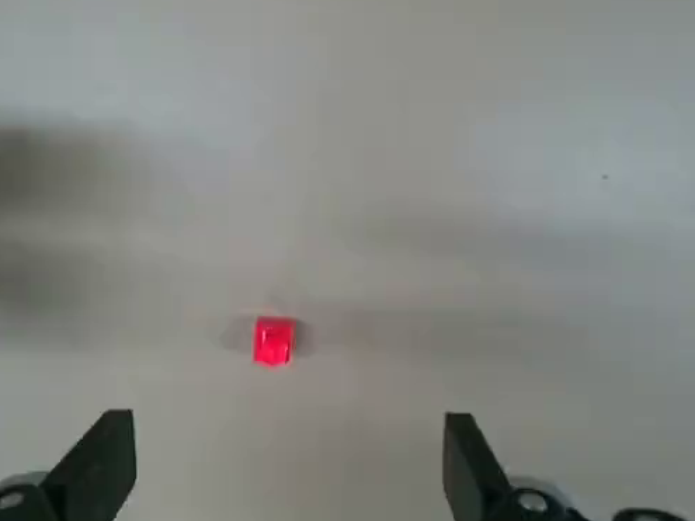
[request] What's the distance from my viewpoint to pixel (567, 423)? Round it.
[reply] It's roughly 53 cm from the lens.
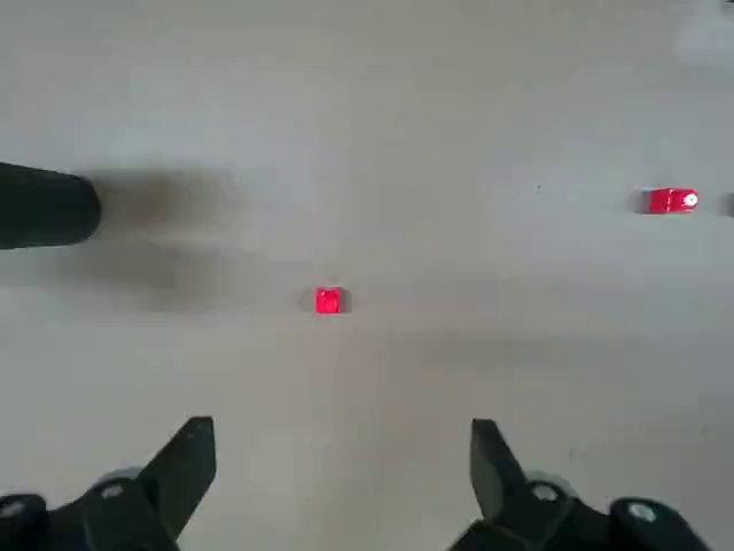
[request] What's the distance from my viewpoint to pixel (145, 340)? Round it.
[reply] It's roughly 63 cm from the lens.
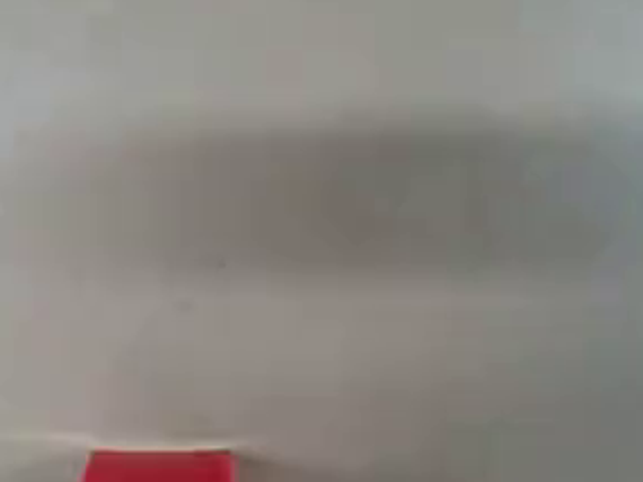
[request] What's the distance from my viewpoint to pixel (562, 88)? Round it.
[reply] It's roughly 19 cm from the lens.
